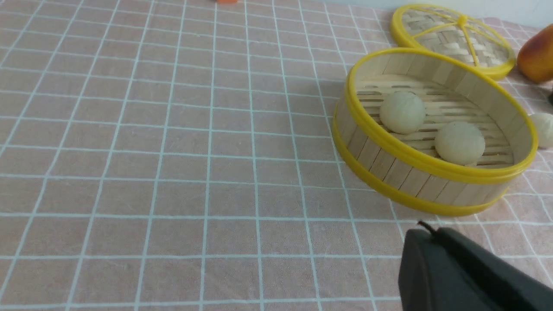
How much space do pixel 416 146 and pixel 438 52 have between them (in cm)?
25.6

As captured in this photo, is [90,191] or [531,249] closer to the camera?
[90,191]

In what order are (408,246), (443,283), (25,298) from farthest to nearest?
(25,298), (408,246), (443,283)

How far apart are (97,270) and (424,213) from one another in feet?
1.018

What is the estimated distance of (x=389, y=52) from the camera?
0.494m

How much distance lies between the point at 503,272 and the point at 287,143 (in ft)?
1.156

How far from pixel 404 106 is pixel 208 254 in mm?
258

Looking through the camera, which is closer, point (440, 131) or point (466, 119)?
point (440, 131)

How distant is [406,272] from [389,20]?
668 mm

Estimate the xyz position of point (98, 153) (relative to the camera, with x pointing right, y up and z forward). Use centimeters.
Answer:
(-17.6, 0.6, 38.3)

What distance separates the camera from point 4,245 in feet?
1.003

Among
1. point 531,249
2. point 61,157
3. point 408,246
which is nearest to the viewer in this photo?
point 408,246

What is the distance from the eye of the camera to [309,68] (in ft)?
1.798

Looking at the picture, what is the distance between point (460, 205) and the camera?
1.301 feet

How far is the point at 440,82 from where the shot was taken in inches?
20.54

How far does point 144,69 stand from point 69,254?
0.832 ft

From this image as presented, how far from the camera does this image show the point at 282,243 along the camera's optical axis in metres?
0.351

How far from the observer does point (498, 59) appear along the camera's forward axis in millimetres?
623

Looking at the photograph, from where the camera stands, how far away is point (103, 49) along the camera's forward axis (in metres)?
0.495

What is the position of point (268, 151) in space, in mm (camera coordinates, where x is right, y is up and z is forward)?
(-11, 10, 426)

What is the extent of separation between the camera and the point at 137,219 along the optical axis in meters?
0.342

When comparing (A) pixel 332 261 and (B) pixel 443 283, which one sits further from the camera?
(A) pixel 332 261

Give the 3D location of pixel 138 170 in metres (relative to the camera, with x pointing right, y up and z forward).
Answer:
(-0.135, -0.010, 0.377)
